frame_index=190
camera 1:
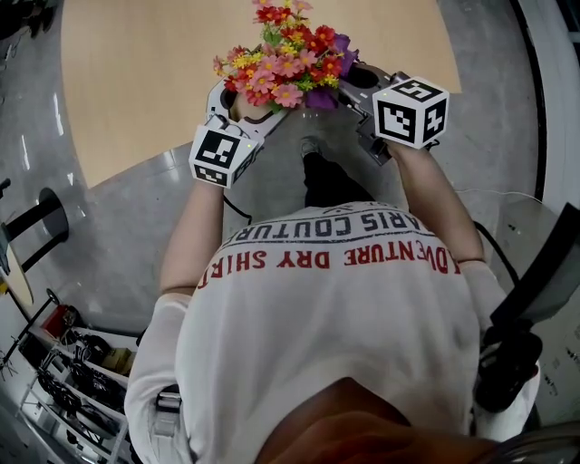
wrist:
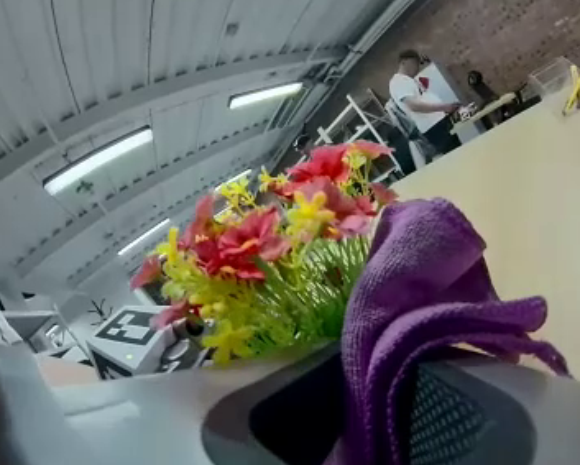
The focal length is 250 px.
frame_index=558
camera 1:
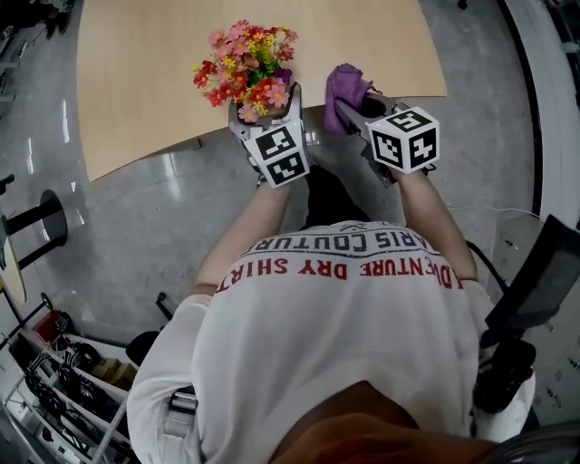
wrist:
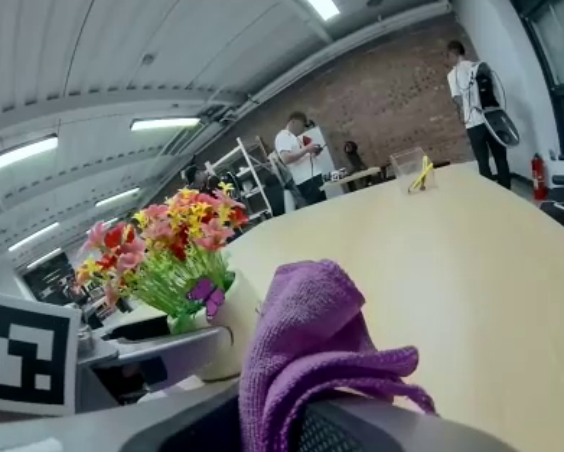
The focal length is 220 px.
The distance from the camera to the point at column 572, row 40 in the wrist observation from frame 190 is 1.13m.
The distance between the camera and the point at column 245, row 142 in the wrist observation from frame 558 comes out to 4.63m.
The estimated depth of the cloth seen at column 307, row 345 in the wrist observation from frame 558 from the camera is 0.08m.
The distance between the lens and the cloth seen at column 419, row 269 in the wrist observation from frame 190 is 0.08m.
